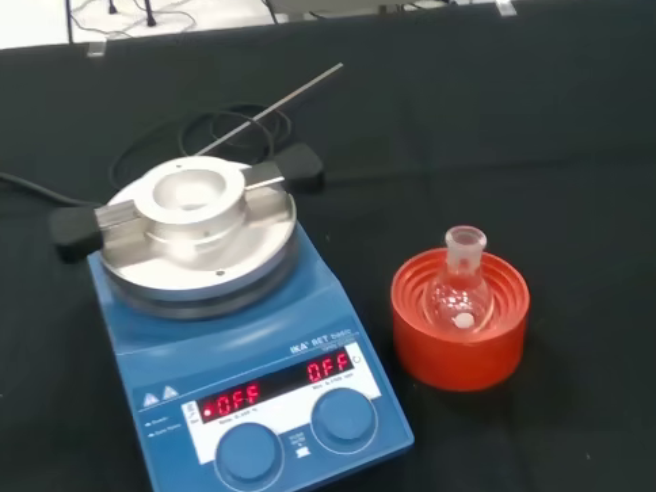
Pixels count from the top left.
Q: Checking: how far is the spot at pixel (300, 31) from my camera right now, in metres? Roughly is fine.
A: 0.99 m
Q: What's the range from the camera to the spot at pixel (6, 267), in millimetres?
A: 692 mm
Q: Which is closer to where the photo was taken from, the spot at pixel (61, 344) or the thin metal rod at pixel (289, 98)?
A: the spot at pixel (61, 344)
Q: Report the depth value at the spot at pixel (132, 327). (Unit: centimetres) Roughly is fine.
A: 55 cm
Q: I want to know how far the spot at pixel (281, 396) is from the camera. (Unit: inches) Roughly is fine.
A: 21 in
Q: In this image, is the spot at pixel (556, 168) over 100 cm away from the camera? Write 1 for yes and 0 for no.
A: 0
